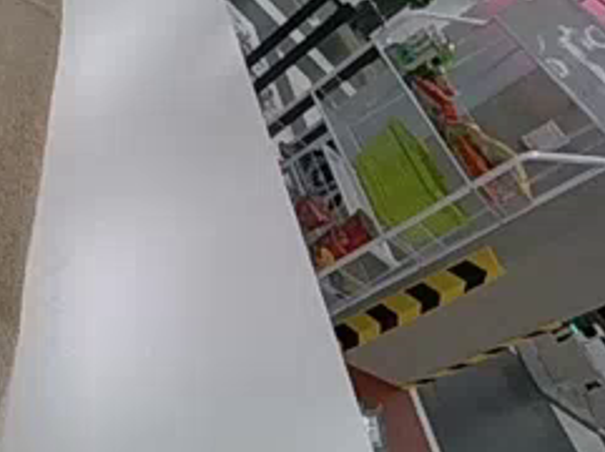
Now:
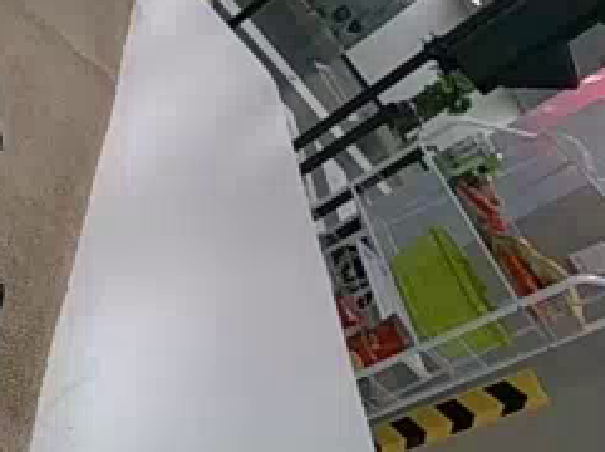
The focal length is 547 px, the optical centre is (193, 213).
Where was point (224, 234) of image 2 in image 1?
[180, 146]
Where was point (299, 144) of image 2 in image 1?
[259, 54]
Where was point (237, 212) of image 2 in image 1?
[191, 125]
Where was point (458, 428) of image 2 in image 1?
[426, 307]
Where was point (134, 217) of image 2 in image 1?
[94, 137]
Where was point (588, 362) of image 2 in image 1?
[540, 234]
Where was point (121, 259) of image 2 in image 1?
[87, 175]
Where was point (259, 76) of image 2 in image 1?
out of view
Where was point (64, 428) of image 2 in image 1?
[56, 309]
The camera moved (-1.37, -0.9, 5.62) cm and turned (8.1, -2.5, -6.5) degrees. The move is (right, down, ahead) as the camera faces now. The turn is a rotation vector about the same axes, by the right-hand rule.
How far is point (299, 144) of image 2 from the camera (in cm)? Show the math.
In image 1: (259, 54)
Lens distortion: small
Corrected for the turn = (259, 54) rotated by (-8.1, 2.5, 6.5) degrees = (294, 144)
Disparity in x = 294 − 299 = -5 px, too small to triangulate
Depth by eye ≈ 232.6 cm
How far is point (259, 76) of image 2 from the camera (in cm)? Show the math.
In image 1: out of view, so can't triangulate
Depth by eye ≈ 96.4 cm
